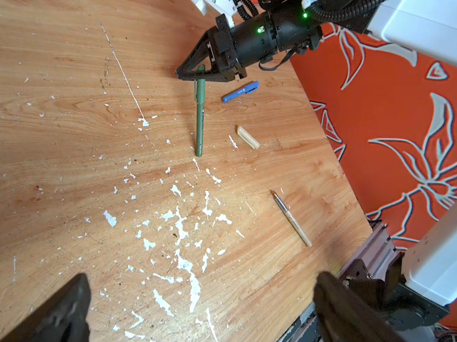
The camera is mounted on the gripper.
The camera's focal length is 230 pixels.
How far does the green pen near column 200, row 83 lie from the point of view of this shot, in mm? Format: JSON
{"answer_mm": 363}

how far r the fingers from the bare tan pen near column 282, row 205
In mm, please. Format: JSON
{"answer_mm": 387}

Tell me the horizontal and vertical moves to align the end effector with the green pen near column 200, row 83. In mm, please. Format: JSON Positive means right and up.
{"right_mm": 2, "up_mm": 15}

